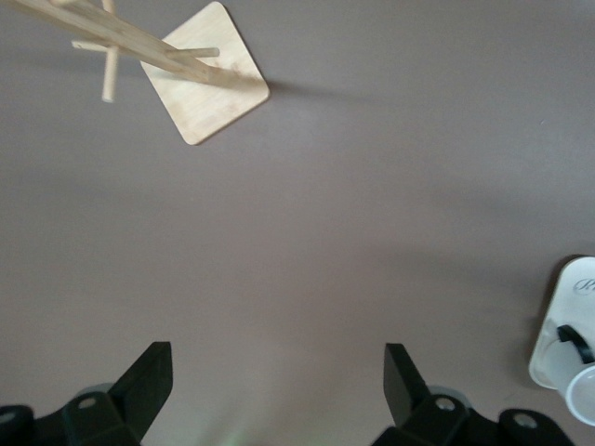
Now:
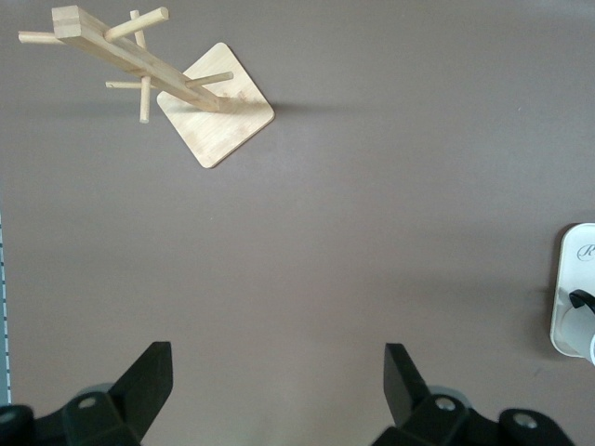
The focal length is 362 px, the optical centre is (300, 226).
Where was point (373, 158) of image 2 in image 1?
[372, 156]
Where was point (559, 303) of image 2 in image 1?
[545, 333]
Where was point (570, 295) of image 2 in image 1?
[558, 328]
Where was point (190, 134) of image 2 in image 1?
[174, 104]
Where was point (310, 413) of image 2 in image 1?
[276, 405]
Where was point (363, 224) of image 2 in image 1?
[353, 226]
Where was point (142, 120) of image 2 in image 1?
[105, 99]
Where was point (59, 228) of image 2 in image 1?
[29, 189]
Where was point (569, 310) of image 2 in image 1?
[554, 343]
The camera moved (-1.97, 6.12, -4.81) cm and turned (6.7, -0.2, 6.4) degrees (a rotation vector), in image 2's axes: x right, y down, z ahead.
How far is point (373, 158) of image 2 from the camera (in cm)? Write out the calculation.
In image 1: (372, 156)
Lens distortion: small
Corrected for the turn = (372, 156) rotated by (-6.7, 0.2, -6.4) degrees = (366, 192)
Shift in y = 192 - 158 = 34 px
Pixels from centre = 192 - 226 = -34 px
Depth = (focal length * move down - pixels from centre * move ahead) / shift = (362 * 6.12 - (-34) * (-4.81)) / 34 = (2215.44 - 163.54) / 34 = 2051.9 / 34 = 60.4 cm
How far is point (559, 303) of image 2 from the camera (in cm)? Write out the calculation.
In image 1: (545, 333)
Lens distortion: small
Corrected for the turn = (545, 333) rotated by (-6.7, 0.2, -6.4) degrees = (570, 351)
Shift in y = 351 - 303 = 48 px
Pixels from centre = 351 - 226 = 125 px
Depth = (focal length * move down - pixels from centre * move ahead) / shift = (362 * 6.12 - 125 * (-4.81)) / 48 = (2215.44 - (-601.25)) / 48 = 2816.69 / 48 = 58.7 cm
